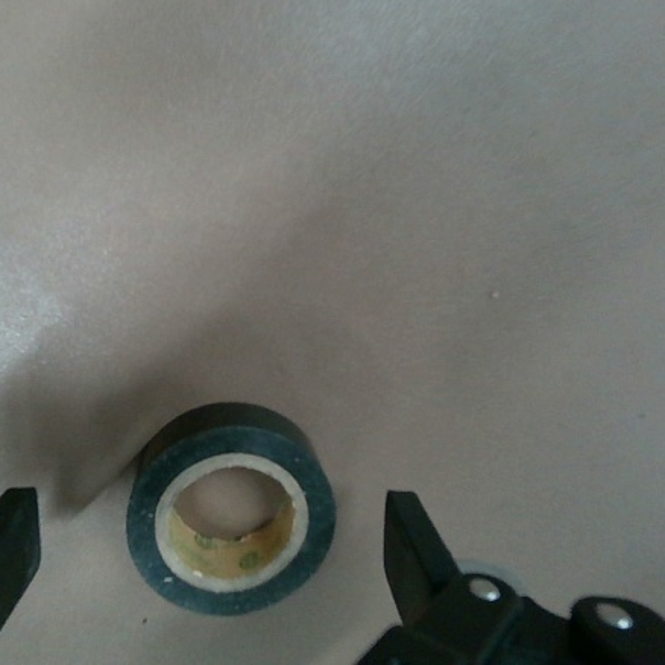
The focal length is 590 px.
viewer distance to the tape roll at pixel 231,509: 16.3 centimeters.
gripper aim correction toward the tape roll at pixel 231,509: Right 0.5 centimeters / up 0.6 centimeters.
